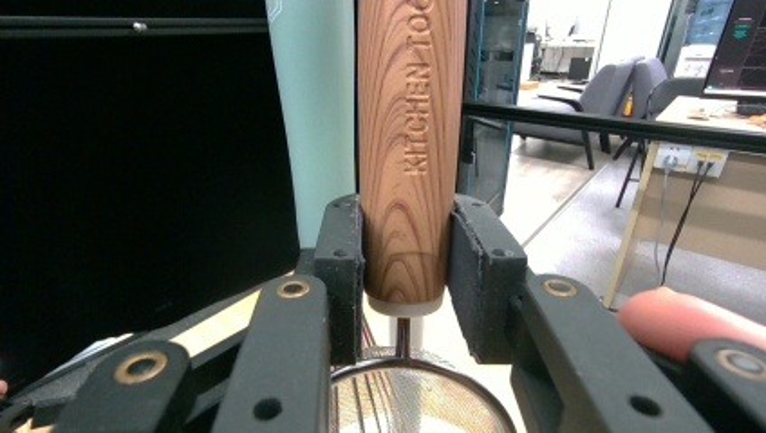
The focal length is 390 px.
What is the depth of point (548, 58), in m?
4.10
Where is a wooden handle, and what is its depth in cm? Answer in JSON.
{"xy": [411, 136], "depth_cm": 8.8}
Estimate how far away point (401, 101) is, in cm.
8.7
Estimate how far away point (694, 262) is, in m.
1.84
